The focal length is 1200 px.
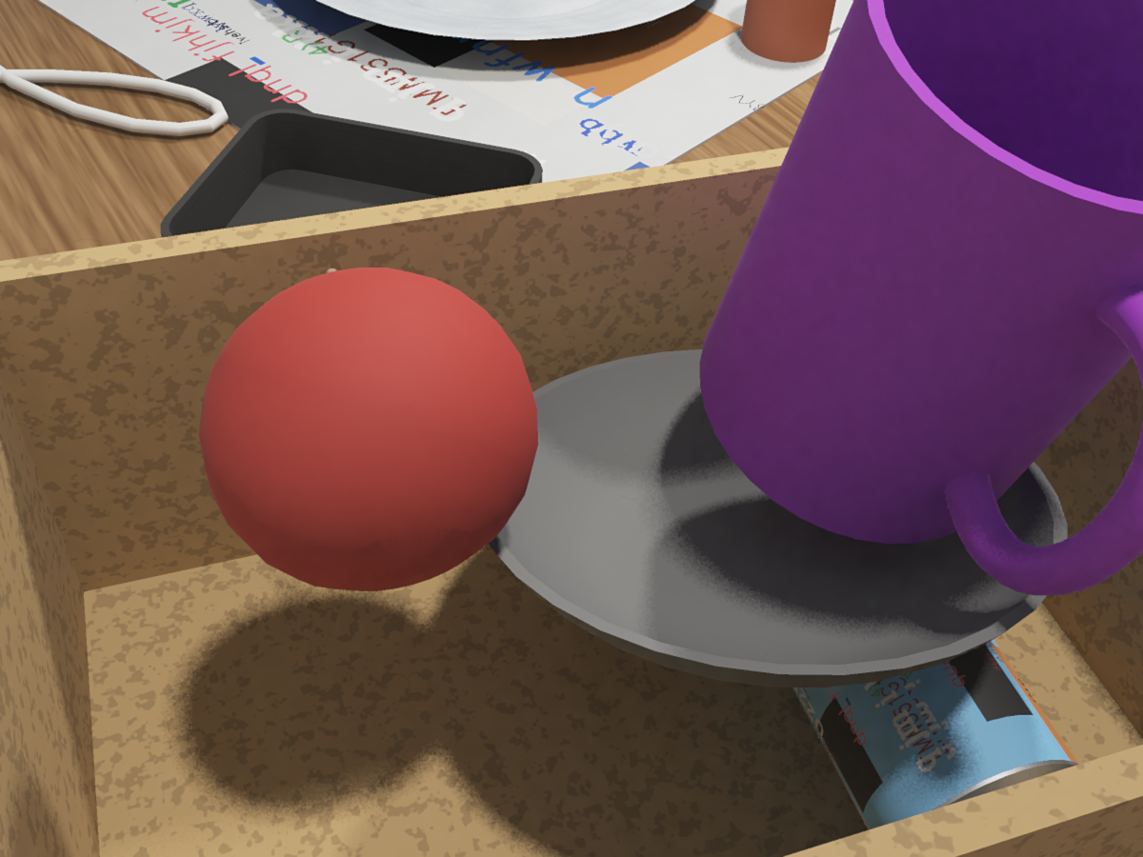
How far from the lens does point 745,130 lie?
1.890ft

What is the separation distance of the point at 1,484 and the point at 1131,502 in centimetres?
23.9

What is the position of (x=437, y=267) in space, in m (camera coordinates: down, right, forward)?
(-0.043, -0.036, 0.321)

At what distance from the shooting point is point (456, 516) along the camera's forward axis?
0.23m

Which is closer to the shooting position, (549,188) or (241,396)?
(241,396)

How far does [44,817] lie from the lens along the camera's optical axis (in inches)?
9.99

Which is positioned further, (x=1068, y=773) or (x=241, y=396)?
(x=241, y=396)

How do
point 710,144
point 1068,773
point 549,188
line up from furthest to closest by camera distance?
point 710,144 → point 549,188 → point 1068,773

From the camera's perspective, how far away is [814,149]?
231mm

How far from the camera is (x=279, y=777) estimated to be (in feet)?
1.06

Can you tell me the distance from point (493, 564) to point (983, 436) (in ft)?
0.58

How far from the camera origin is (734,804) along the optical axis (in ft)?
1.06

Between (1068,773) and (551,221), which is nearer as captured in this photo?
(1068,773)

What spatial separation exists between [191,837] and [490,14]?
0.46 metres

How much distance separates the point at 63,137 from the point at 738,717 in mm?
404

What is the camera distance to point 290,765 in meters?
0.33

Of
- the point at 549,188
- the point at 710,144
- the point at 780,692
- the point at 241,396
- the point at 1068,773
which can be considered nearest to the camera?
the point at 1068,773

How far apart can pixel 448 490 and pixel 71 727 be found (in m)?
0.14

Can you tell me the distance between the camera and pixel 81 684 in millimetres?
329

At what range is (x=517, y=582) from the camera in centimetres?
37.4

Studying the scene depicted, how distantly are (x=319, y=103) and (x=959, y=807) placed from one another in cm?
46.9

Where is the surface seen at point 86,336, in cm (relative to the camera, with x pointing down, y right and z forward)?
(-2.3, -12.2, 30.1)

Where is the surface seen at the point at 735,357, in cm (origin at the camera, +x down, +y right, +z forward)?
(-1.6, 3.8, 27.6)
